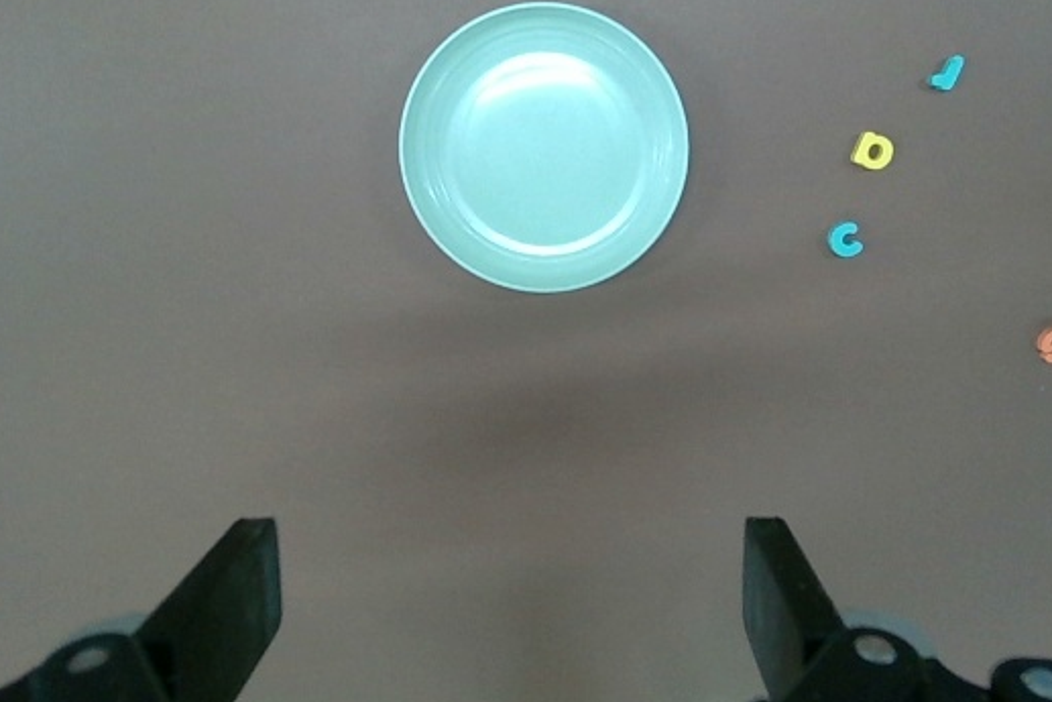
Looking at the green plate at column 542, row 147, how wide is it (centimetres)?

19.8 centimetres.

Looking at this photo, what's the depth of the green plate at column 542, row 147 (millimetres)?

557 millimetres.

